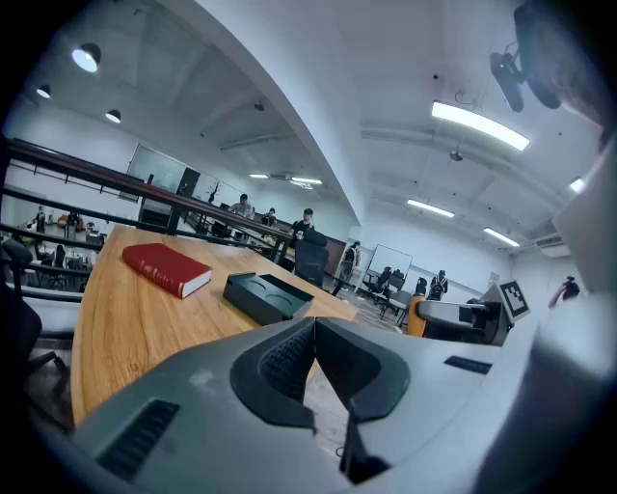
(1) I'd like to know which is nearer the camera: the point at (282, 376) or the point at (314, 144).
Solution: The point at (282, 376)
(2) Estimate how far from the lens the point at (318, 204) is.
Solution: 18.0ft
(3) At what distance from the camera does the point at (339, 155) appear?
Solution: 6.9ft
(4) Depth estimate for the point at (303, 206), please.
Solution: 18.3ft
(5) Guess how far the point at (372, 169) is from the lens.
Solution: 11.2ft
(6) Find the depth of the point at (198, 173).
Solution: 14.2ft
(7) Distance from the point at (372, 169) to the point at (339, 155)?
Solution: 6.1ft
